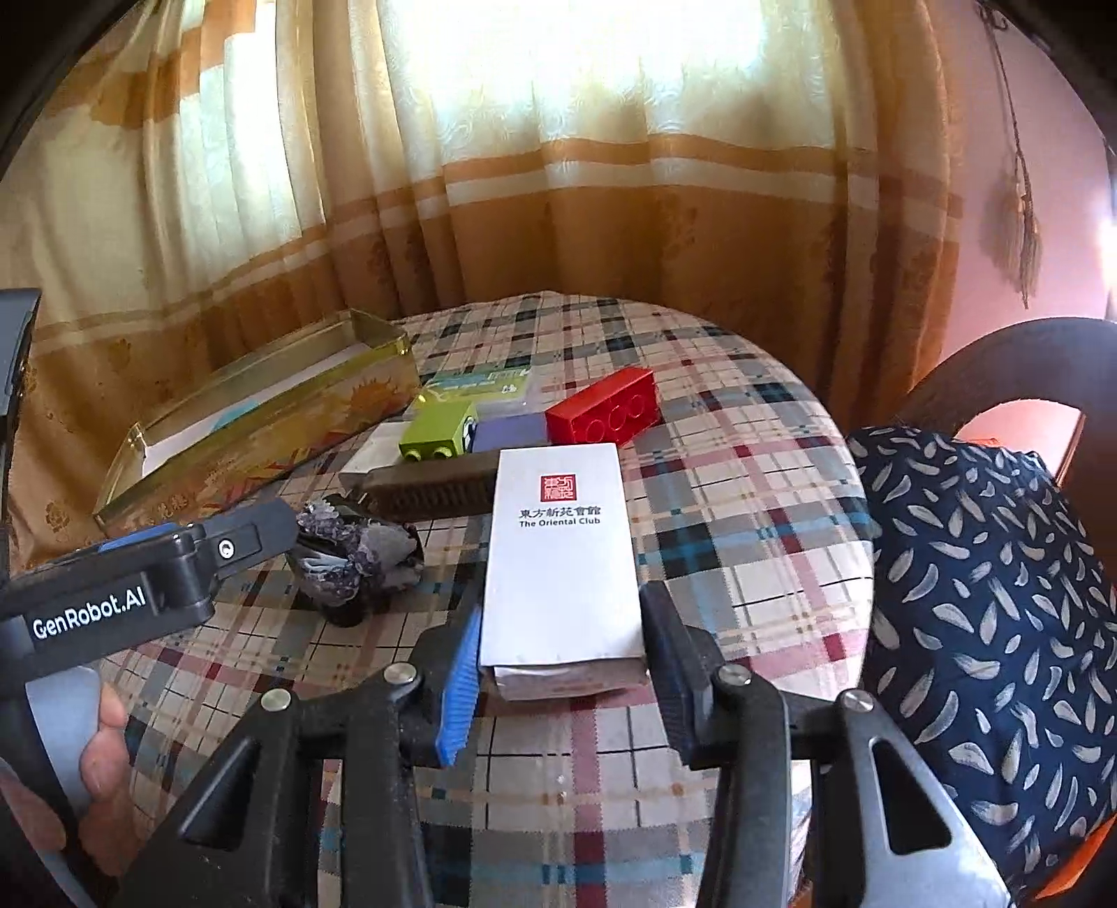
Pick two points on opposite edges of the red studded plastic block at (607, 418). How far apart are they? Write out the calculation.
Actual size ≈ 3.4 cm
Endpoints: (591, 385), (620, 445)
Size in pixels = √((620 - 591)² + (445 - 385)²) = 67 px
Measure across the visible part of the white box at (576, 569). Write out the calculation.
Actual size ≈ 4.0 cm
Endpoints: (486, 576), (634, 566)
Size in pixels = √((634 - 486)² + (576 - 566)²) = 148 px
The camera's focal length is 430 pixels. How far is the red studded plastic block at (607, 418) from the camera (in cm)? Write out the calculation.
Depth = focal length × actual size / size in pixels = 430 × 3.4 / 67 = 21.8 cm
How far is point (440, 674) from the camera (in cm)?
7.6
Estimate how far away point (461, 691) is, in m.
0.080
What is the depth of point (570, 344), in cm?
34.5
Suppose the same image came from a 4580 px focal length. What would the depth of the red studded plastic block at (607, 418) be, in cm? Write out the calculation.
Depth = focal length × actual size / size in pixels = 4580 × 3.4 / 67 = 232.4 cm
